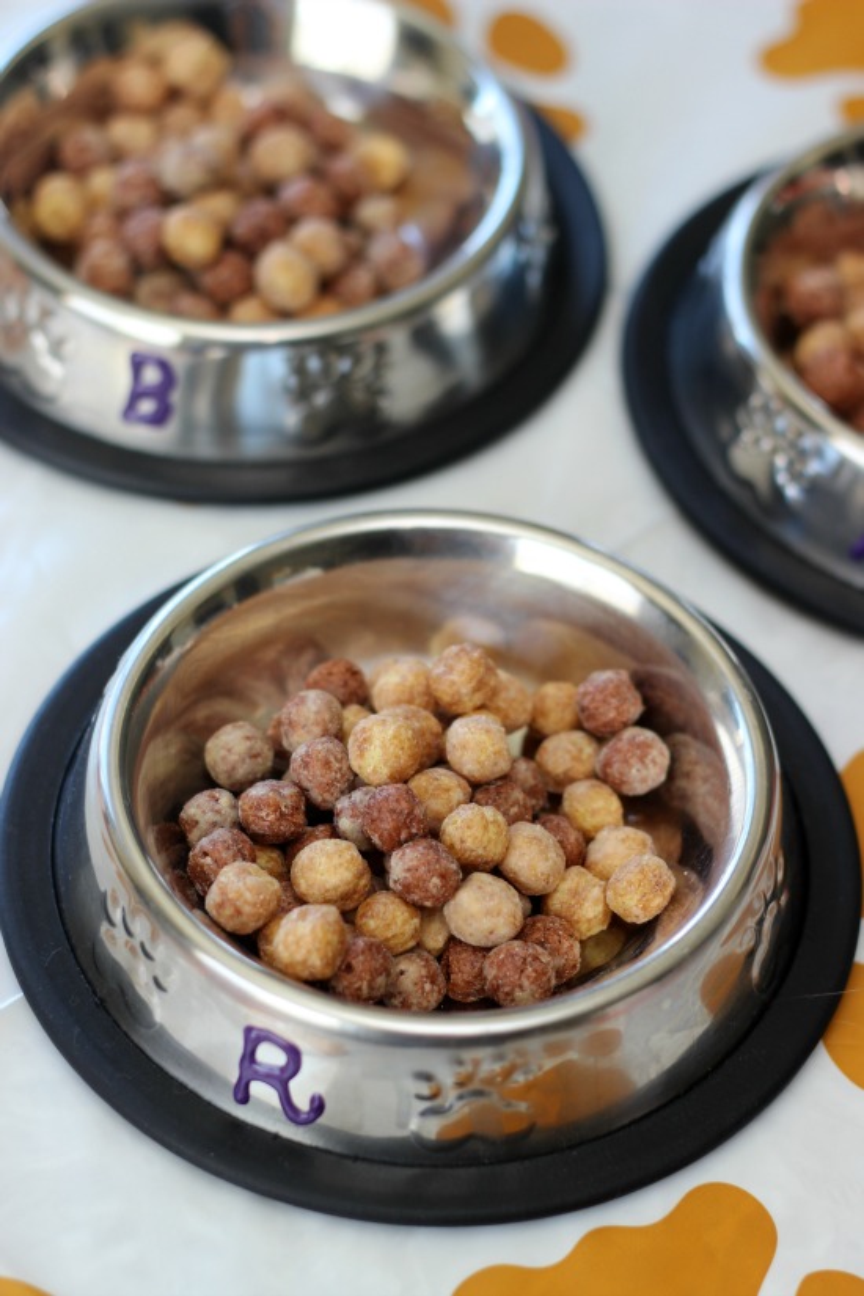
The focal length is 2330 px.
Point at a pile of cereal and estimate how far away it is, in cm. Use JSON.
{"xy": [432, 831], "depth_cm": 38.9}
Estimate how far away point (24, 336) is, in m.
0.455
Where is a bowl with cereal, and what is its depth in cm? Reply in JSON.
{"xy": [429, 845], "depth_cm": 37.4}
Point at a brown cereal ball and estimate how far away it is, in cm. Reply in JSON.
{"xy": [305, 943], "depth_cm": 36.0}
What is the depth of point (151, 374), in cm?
44.4
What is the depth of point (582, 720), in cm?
40.9
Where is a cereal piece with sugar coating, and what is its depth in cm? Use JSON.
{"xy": [484, 911], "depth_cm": 37.1}
